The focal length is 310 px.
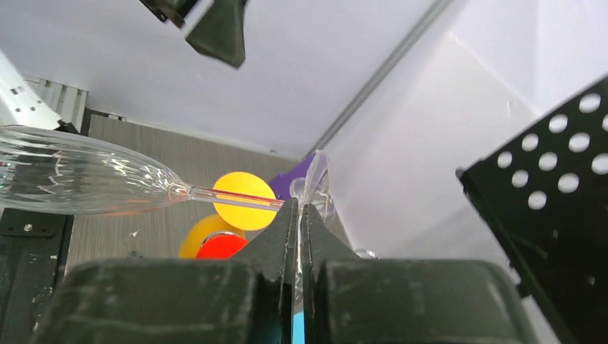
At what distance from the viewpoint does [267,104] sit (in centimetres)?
96.3

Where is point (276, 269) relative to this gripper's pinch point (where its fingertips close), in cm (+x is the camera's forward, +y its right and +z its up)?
(-7.8, -0.4, -0.5)

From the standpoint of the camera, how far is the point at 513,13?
0.719 m

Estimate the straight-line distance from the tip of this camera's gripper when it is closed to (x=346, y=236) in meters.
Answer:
0.878

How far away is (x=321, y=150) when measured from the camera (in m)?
1.156

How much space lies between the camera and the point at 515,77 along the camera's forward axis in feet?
2.282

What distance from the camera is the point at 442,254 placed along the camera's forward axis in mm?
759

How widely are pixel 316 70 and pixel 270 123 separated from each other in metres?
0.232

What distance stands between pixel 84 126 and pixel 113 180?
0.674 meters

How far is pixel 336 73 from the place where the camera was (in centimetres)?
95.3

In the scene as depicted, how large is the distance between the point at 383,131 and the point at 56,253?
83.9cm

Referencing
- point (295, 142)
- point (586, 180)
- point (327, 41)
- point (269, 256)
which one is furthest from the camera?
point (295, 142)

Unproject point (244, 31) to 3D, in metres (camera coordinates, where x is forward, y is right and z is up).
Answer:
(0.766, -0.151, 0.352)

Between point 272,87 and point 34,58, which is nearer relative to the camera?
point 34,58

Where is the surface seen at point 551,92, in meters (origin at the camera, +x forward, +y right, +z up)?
(0.639, 0.511, 0.169)

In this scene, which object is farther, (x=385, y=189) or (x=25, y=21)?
(x=385, y=189)

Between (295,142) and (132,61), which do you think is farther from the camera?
(295,142)

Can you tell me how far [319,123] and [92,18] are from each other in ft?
2.263

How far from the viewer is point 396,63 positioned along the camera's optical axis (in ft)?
3.154

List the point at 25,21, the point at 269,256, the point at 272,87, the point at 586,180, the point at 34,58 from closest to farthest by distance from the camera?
the point at 269,256, the point at 586,180, the point at 25,21, the point at 34,58, the point at 272,87

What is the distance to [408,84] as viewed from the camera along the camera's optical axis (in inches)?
36.22

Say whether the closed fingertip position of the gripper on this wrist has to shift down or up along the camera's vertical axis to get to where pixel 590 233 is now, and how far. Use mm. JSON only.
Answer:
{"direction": "down", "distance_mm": 58}

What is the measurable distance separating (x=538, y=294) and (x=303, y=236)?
0.439 m

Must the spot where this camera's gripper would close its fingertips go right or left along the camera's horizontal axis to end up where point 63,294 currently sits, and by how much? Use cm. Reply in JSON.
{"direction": "left", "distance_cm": 2.2}

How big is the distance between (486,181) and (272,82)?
0.626m

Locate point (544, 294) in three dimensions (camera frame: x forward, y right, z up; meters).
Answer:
(0.390, 0.304, -0.154)

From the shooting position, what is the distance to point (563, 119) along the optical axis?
0.450 meters
